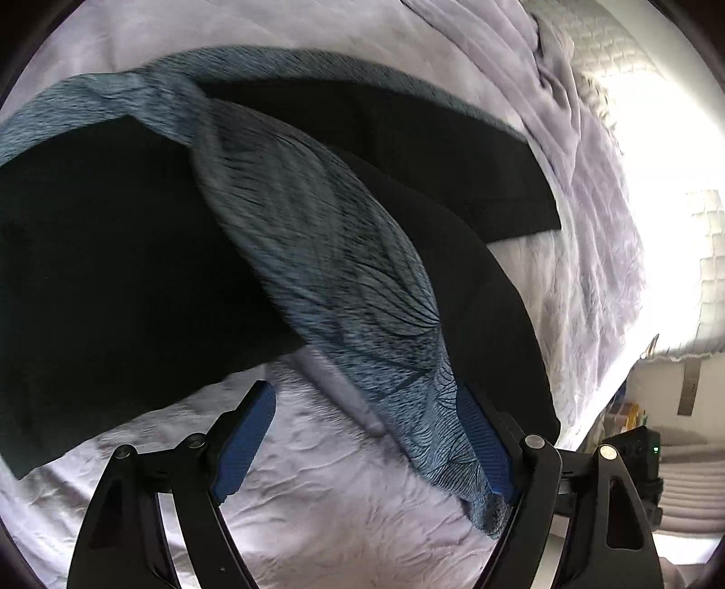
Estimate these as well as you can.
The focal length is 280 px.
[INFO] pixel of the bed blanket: (344, 507)
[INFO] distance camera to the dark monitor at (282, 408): Not in frame
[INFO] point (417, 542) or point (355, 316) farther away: Point (417, 542)
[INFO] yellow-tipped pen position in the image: Not visible
